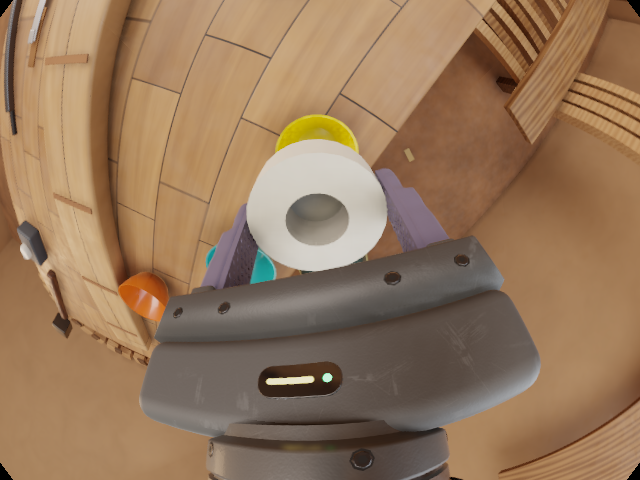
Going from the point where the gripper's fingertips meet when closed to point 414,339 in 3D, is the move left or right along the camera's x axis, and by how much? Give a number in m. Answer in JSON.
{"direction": "right", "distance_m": 0.023}

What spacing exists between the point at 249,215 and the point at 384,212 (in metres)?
0.076

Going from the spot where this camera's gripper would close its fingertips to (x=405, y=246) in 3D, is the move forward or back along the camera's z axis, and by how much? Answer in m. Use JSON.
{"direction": "back", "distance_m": 0.051}

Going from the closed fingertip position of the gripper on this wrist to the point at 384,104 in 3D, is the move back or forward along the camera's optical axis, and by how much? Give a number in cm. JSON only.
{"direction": "forward", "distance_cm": 9.3}

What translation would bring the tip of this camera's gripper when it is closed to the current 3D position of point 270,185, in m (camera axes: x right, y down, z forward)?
(-0.023, -0.001, -0.035)

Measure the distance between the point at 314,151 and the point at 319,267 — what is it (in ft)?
0.251

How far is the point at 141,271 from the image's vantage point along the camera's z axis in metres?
0.416

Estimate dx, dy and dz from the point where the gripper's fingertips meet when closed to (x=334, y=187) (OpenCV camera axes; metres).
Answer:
(0.010, 0.000, -0.033)

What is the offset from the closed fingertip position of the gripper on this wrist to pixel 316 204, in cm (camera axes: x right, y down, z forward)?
(0.0, 0.4, 0.3)

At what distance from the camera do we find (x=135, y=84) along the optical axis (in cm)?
19.4

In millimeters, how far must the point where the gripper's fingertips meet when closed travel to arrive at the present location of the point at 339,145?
39

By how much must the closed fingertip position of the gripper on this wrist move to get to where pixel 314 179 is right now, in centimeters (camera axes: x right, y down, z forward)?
(0.0, -0.3, -3.6)

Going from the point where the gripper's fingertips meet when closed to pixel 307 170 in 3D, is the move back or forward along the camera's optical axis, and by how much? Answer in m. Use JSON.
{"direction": "back", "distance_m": 0.039}

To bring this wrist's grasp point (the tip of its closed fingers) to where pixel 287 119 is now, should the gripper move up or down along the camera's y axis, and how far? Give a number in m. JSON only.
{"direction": "up", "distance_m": 0.117}

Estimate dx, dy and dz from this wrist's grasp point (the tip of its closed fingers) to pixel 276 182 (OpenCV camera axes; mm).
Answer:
(-19, -2, -36)

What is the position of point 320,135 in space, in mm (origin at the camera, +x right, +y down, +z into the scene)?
(1, -127, 266)

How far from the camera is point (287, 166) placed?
0.359ft

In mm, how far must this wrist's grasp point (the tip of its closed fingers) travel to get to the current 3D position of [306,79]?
172

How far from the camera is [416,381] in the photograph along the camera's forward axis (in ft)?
0.123

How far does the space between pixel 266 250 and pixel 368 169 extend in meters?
0.077
